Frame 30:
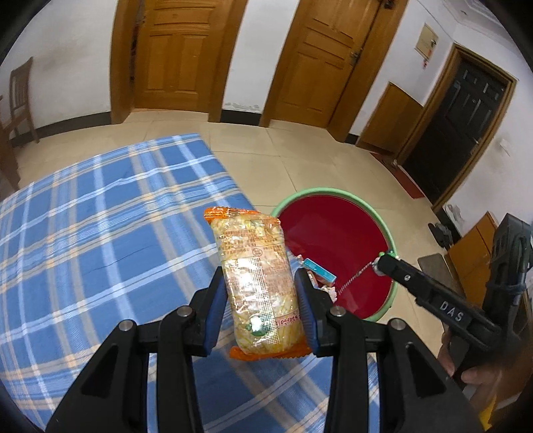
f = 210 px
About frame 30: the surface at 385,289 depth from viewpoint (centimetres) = 29.0
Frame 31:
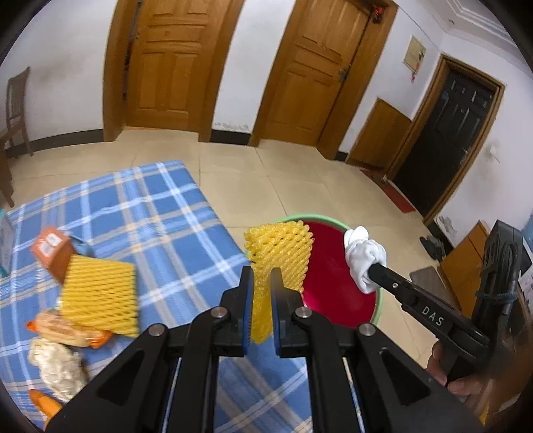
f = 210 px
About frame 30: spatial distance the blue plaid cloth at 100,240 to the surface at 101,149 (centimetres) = 140.5
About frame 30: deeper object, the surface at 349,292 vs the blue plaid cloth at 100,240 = surface at 349,292
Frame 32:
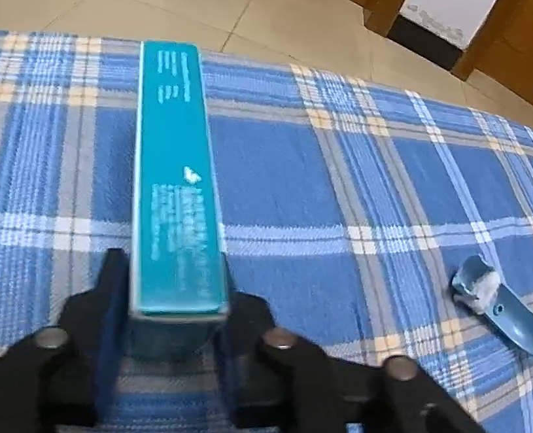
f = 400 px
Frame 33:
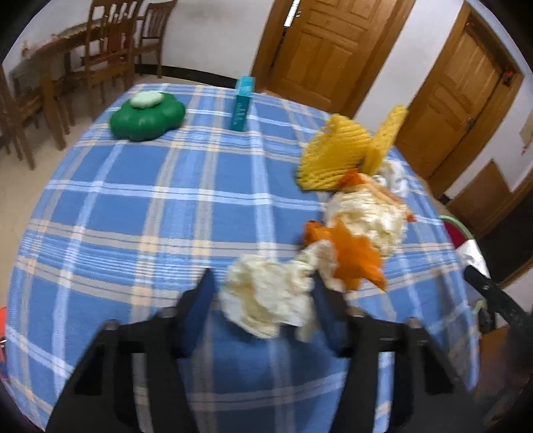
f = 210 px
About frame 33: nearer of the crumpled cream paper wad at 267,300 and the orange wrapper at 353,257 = crumpled cream paper wad
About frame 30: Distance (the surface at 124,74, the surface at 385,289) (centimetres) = 203.7
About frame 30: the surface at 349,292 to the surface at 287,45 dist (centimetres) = 168.7
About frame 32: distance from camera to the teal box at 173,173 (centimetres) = 9.4
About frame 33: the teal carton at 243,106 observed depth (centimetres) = 20.4
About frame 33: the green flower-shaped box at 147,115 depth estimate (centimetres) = 16.8
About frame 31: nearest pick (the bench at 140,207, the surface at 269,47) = bench at 140,207
